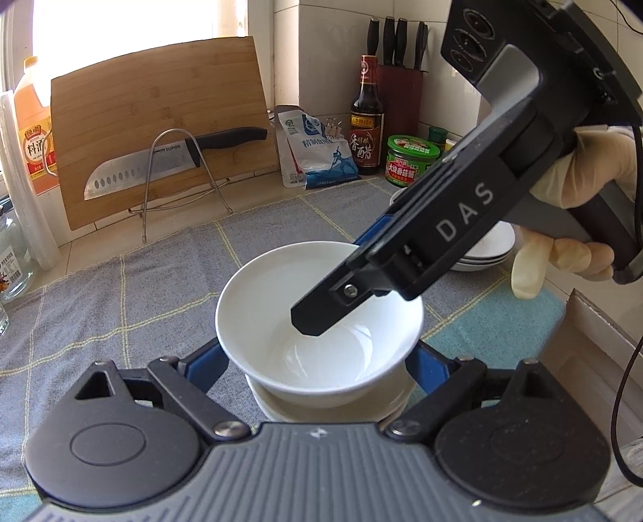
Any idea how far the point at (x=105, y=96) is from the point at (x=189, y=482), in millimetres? 492 mm
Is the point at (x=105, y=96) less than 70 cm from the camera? yep
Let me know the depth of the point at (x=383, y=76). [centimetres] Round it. 49 cm
